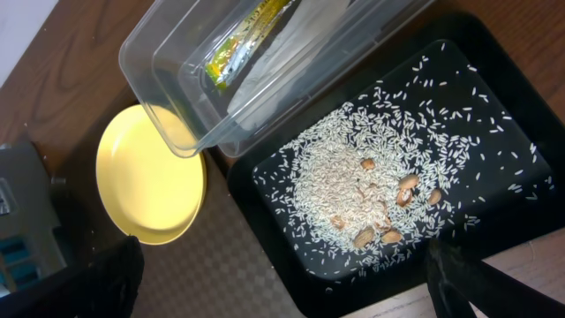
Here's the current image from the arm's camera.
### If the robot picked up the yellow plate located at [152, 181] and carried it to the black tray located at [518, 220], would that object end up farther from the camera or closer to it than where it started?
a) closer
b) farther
a

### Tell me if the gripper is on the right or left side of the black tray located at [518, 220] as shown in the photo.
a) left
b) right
a

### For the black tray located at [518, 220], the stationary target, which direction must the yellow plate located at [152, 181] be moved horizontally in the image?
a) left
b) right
b

